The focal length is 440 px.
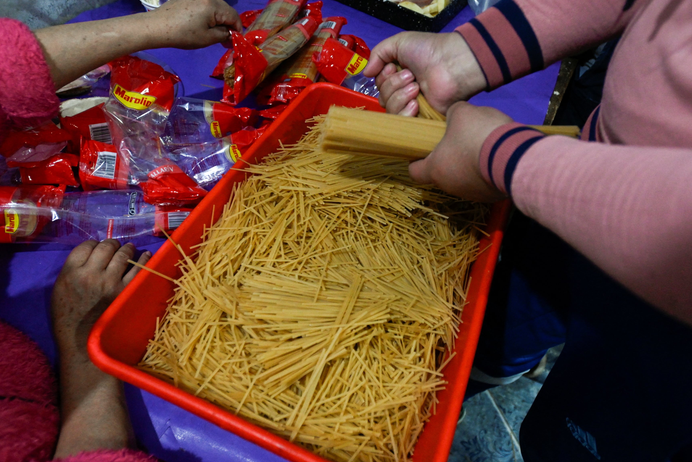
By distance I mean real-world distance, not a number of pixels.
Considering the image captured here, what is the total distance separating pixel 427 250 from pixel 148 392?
550 mm

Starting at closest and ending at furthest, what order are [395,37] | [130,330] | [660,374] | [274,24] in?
[660,374], [130,330], [395,37], [274,24]

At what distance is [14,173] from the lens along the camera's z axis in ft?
3.22

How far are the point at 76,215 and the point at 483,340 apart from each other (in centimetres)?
98

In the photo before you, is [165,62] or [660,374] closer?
[660,374]

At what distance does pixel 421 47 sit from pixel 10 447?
2.98ft

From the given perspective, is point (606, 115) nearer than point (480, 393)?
Yes

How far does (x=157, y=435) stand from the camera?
0.77m

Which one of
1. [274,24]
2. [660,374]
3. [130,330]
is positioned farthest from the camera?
[274,24]

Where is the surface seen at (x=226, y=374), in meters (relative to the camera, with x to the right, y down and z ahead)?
(-0.18, 0.21, 0.67)

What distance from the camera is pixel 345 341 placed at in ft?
2.26

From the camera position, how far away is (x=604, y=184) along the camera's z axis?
1.44 ft

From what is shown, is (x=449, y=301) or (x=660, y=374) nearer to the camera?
(x=660, y=374)

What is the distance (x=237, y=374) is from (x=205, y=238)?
10.1 inches

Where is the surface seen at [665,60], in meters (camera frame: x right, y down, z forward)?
(0.39, -0.21, 0.51)

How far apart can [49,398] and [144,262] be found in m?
0.26

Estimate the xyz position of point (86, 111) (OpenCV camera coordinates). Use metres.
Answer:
(-0.61, -0.28, 1.05)

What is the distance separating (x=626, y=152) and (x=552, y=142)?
91 millimetres

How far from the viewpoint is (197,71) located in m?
1.34

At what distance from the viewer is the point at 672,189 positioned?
1.26 feet

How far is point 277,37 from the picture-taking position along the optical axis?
122cm

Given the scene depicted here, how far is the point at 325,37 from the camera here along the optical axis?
1272 mm

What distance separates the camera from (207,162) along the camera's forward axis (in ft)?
3.45
